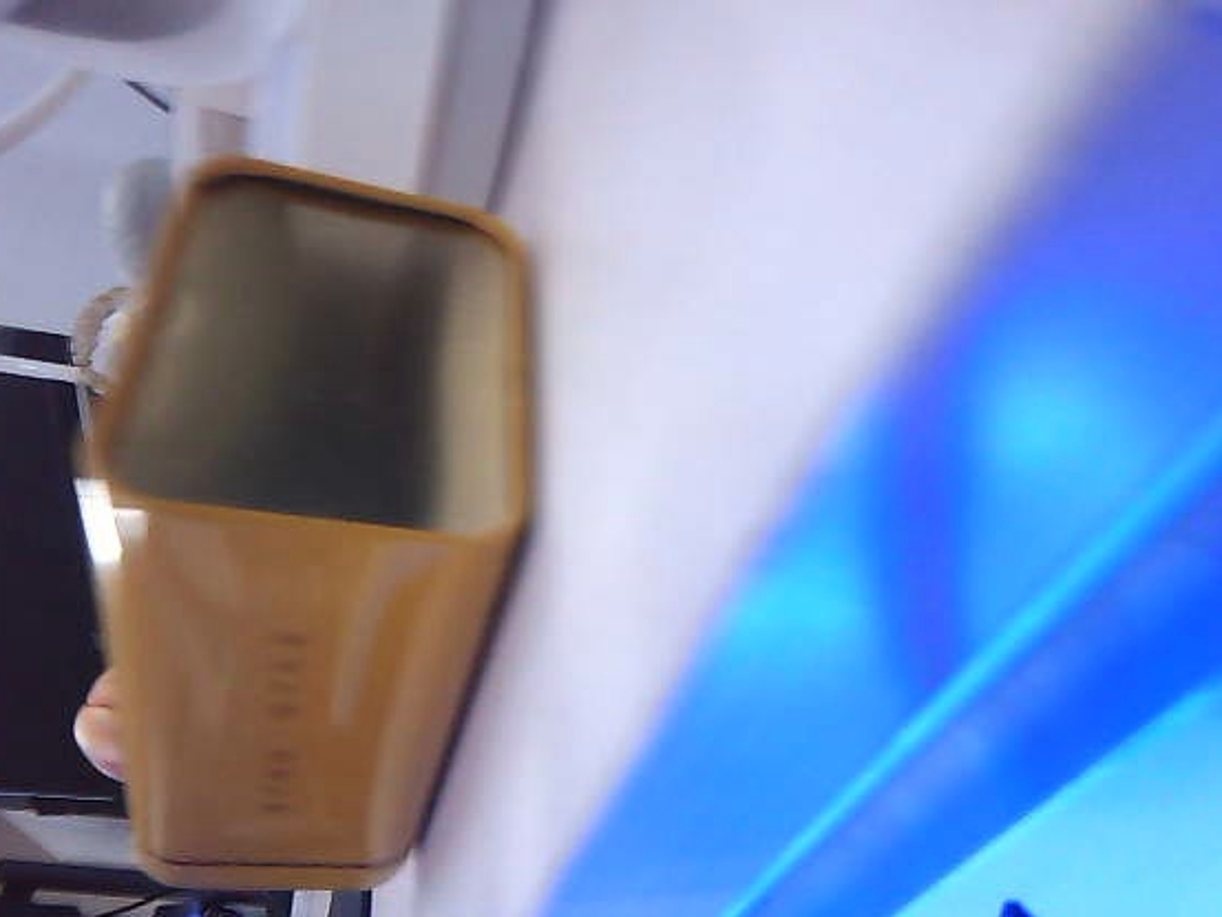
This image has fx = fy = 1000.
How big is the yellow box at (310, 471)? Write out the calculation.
Physical span ~ 15.5 cm
Edge pixels: (221, 888), (372, 186)
Span in the image = sqrt((372 - 221)**2 + (888 - 186)**2) = 718 px
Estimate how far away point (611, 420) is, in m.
0.12
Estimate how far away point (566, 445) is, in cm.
14.1
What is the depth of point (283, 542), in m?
0.14
